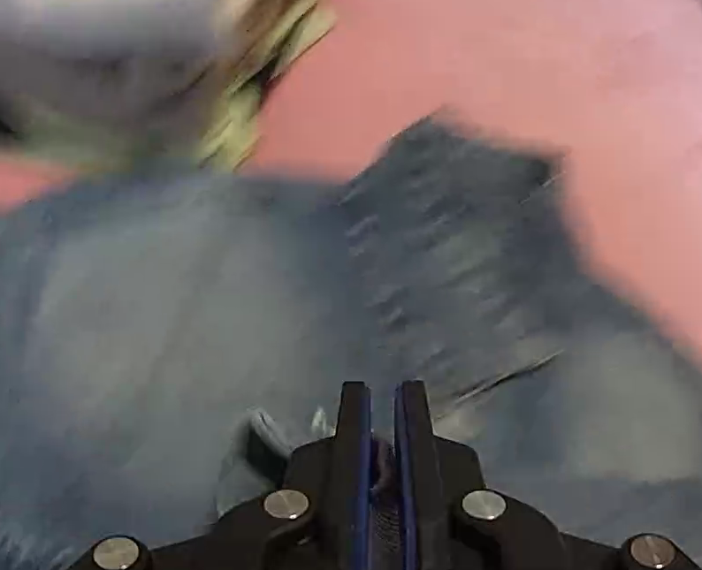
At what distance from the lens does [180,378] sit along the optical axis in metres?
0.21

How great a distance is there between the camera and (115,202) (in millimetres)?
252

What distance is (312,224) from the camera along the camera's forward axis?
274 mm

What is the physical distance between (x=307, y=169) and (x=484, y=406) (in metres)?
0.17

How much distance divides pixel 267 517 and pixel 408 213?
0.24 metres

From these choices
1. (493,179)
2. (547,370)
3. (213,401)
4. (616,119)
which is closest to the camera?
(213,401)

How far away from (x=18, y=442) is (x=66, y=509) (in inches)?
1.30

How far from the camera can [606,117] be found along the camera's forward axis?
44.3 centimetres

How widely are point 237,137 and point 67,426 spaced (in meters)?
0.19

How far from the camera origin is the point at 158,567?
0.06 meters

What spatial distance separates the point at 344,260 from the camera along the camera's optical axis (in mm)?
267

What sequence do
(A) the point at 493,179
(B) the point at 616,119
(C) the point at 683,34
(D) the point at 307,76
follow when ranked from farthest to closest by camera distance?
(C) the point at 683,34 > (B) the point at 616,119 > (D) the point at 307,76 > (A) the point at 493,179

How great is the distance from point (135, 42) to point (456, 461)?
24.5 centimetres

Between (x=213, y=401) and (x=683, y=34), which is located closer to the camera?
(x=213, y=401)

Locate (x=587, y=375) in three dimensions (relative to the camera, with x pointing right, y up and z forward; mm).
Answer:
(124, -48, 266)

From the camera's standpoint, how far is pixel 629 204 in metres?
0.37

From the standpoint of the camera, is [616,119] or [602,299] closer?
[602,299]

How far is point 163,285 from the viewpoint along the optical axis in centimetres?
23.6

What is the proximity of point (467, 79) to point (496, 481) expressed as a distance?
0.32m

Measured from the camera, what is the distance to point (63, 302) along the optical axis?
0.22 m

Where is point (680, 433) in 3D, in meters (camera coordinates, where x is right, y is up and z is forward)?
(0.185, -0.087, 0.262)

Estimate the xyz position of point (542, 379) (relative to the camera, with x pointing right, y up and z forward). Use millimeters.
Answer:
(95, -48, 258)

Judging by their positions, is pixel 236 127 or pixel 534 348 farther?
pixel 236 127
